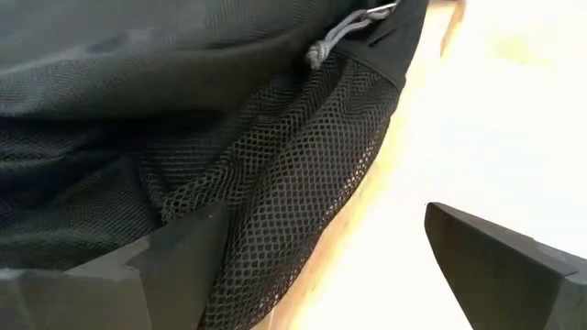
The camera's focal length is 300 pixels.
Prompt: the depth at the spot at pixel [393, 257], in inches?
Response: 6.0in

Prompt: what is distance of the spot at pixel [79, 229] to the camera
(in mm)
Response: 99mm

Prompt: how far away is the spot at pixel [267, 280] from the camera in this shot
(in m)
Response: 0.098m

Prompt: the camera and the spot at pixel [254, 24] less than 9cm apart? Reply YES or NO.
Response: NO

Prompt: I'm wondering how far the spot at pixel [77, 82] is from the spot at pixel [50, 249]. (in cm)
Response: 5.6cm

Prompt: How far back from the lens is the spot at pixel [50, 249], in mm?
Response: 97mm

